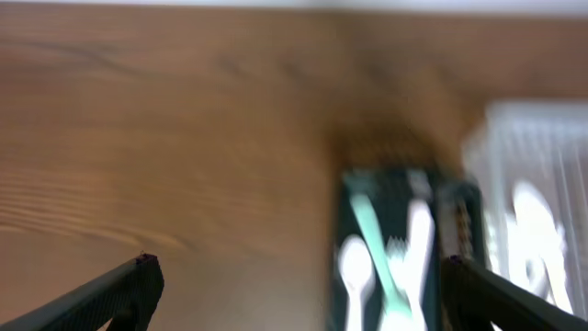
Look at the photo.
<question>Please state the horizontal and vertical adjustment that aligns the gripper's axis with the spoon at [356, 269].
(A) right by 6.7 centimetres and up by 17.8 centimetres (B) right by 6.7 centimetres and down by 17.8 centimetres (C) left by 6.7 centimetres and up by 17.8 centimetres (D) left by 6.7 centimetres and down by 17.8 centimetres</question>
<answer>(B)</answer>
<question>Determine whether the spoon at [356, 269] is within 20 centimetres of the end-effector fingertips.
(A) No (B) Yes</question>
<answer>(A)</answer>
